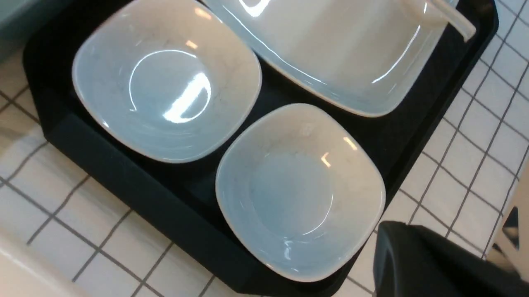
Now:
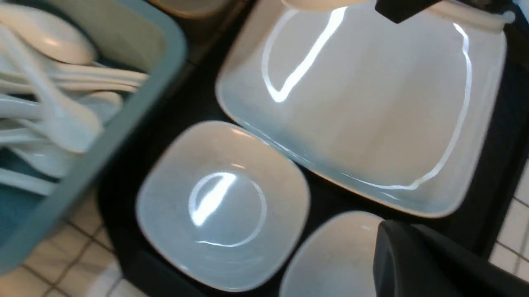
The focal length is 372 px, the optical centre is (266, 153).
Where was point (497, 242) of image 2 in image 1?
[423, 153]
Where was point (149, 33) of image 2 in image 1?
out of view
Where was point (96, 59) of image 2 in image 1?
out of view
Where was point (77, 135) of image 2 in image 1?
out of view
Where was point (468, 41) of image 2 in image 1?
out of view
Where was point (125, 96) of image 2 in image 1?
out of view
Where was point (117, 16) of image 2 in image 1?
out of view
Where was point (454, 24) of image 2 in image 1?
out of view
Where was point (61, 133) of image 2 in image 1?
out of view
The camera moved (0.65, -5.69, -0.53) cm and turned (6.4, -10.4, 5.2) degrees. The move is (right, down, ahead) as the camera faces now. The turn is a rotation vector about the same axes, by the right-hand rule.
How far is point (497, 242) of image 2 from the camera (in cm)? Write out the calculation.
Match in image 1: (423, 153)
Lens distortion: small
Without the rotation = (423, 153) rotated by (-6.4, 10.4, -5.2) degrees = (512, 178)
Parallax in y = 178 - 242 = -64 px
Pixels from centre = 178 - 153 = 25 px
Depth = (focal length × move down - pixels from centre × move ahead) / parallax = (372 × (-5.69) - 25 × (-0.53)) / (-64) = (-2116.68 - (-13.25)) / (-64) = -2103.43 / (-64) = 32.9 cm
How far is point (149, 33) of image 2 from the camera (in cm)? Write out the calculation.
Match in image 1: out of view, so can't triangulate
Depth ≈ 30.6 cm
